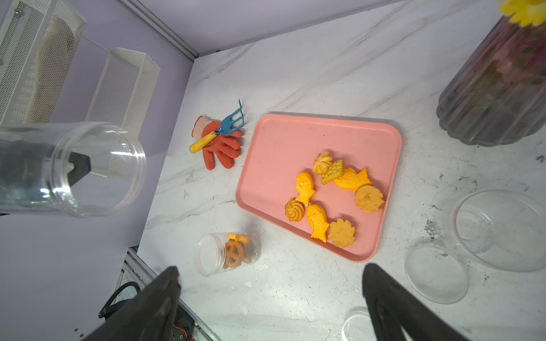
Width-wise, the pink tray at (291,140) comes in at 309 mm.
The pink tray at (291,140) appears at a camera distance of 426 mm.
